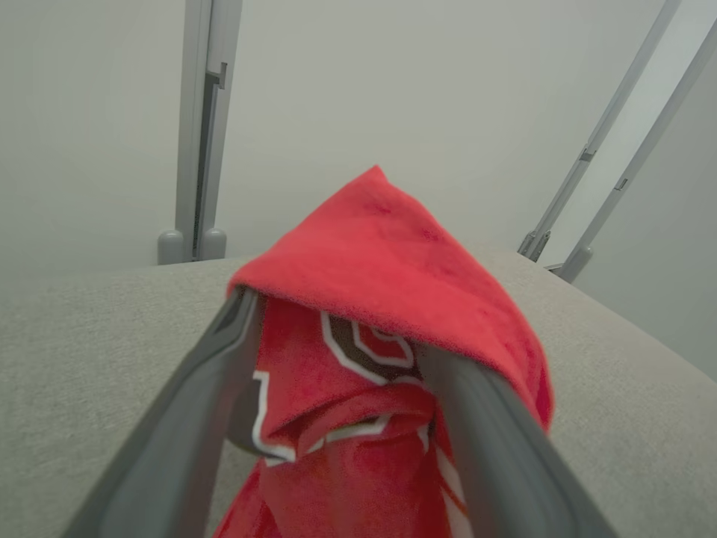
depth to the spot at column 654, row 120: 1.08 metres
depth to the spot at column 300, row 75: 0.55 metres
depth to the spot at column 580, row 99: 1.00 metres
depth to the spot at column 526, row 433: 0.06 metres
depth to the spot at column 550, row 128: 0.99 metres
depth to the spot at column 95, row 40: 0.39 metres
